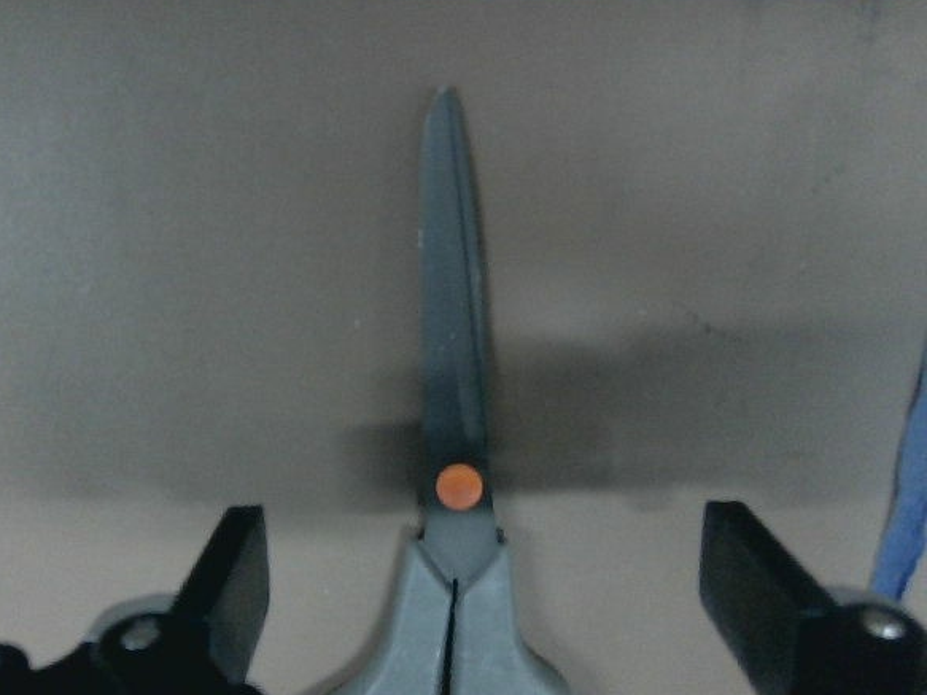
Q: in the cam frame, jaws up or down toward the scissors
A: down
